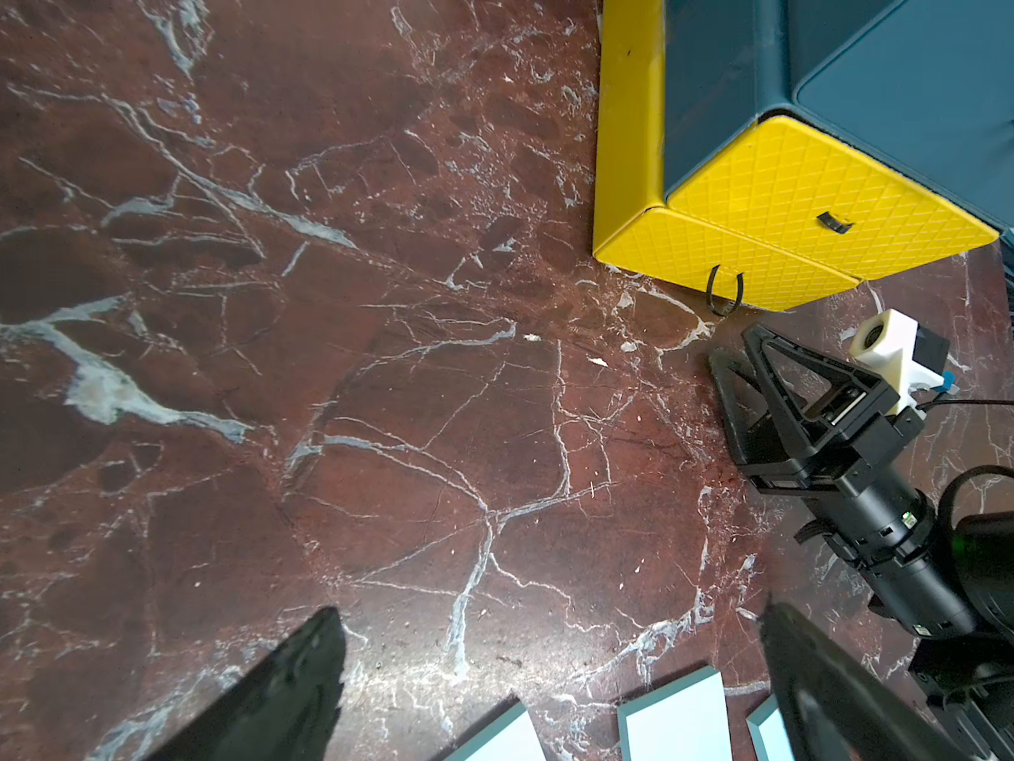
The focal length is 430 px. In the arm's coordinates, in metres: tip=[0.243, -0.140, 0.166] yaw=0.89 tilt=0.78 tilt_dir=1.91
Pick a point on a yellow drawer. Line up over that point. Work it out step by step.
Yellow drawer: pixel (671, 248)
Going straight down, the gripper lands at: (422, 529)
Offset right in the image ≈ 0.138 m
Offset up in the image ≈ 0.158 m
Image right, in the arm's axes = (cos(yaw), sin(yaw)) = (cos(0.89), sin(0.89)) = (0.629, 0.777)
Image up, in the arm's axes = (-sin(yaw), cos(yaw)) = (-0.777, 0.629)
Move = offset right × image right + offset up × image up = 0.138 × (0.629, 0.777) + 0.158 × (-0.777, 0.629) = (-0.036, 0.207) m
New position = tip + move = (0.243, -0.140) + (-0.036, 0.207) = (0.207, 0.067) m
Length of the move = √((-0.036)² + 0.207²) = 0.210 m
Lined up before moving (within 0.02 m)? 0.210 ≥ 0.02, so no
